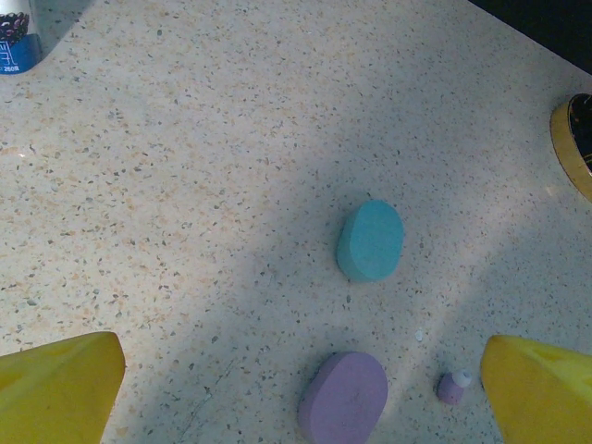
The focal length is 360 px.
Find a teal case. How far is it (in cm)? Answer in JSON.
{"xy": [371, 240], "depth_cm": 24.4}
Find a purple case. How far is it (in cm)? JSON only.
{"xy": [343, 398], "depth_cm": 20.2}
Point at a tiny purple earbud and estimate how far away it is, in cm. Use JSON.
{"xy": [451, 387], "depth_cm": 24.7}
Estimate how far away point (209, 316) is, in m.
0.21
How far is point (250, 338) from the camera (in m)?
0.22
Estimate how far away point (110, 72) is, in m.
0.23
